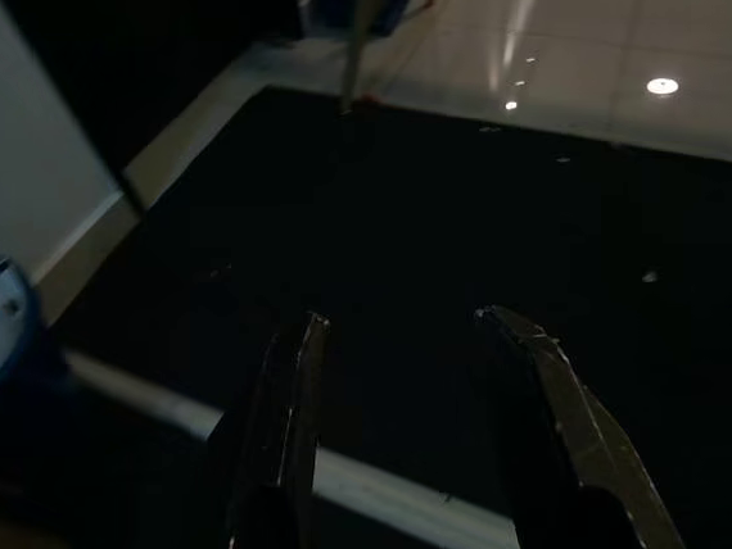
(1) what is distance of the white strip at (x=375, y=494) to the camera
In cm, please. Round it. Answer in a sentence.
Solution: The white strip at (x=375, y=494) appears at a camera distance of 83 cm.
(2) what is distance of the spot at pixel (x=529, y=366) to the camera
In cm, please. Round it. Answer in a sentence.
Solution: The distance from the camera to the spot at pixel (x=529, y=366) is 8 cm.
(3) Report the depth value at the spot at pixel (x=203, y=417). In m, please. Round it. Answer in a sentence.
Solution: The spot at pixel (x=203, y=417) sits 0.93 m from the camera.
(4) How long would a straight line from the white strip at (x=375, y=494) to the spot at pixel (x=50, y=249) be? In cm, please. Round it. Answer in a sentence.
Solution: The straight-line distance between the white strip at (x=375, y=494) and the spot at pixel (x=50, y=249) is 78 cm.
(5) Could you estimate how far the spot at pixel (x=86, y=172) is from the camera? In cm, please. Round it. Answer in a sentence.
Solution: The range from the camera to the spot at pixel (x=86, y=172) is 107 cm.
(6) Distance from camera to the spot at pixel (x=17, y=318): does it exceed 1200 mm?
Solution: No
